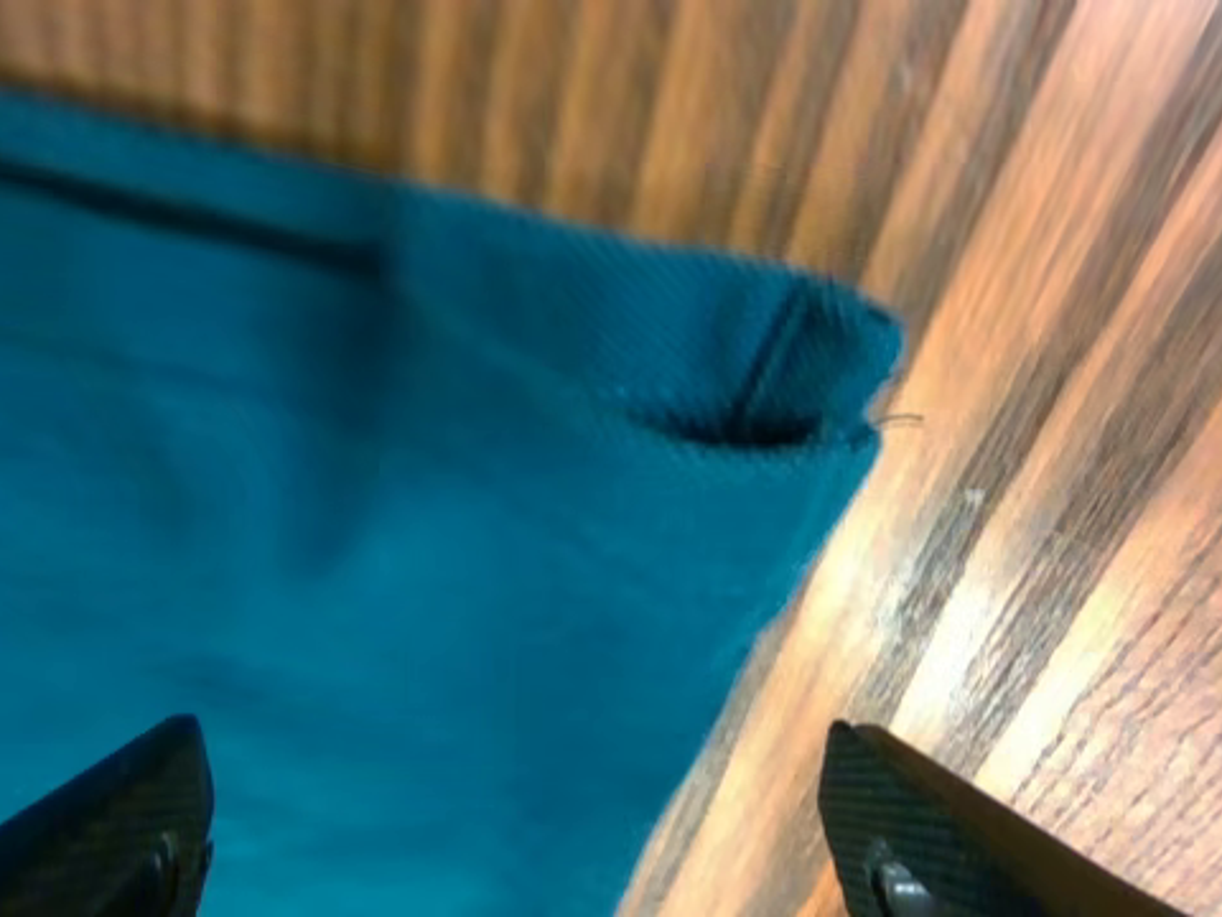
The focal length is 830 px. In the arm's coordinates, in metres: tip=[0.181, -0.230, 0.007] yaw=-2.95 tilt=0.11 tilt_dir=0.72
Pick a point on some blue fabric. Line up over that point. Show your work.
Blue fabric: at (301, 449)
Where the gripper would land: (548, 643)
Error right in the picture ~ -0.030 m
Error up in the picture ~ 0.027 m
Picture right, in the arm's axes = (cos(yaw), sin(yaw)) = (cos(-2.95), sin(-2.95)) = (-0.982, -0.190)
Picture up, in the arm's axes = (-sin(yaw), cos(yaw)) = (0.190, -0.982)
Move = error right * picture right + error up * picture up = -0.030 * (-0.982, -0.190) + 0.027 * (0.190, -0.982) = (0.035, -0.021) m
New position = tip + move = (0.181, -0.230) + (0.035, -0.021) = (0.216, -0.251) m
Distance to move = sqrt(0.035**2 + (-0.021)**2) = 0.041 m
Lined up before moving (within 0.02 m)? 0.041 >= 0.02, so no
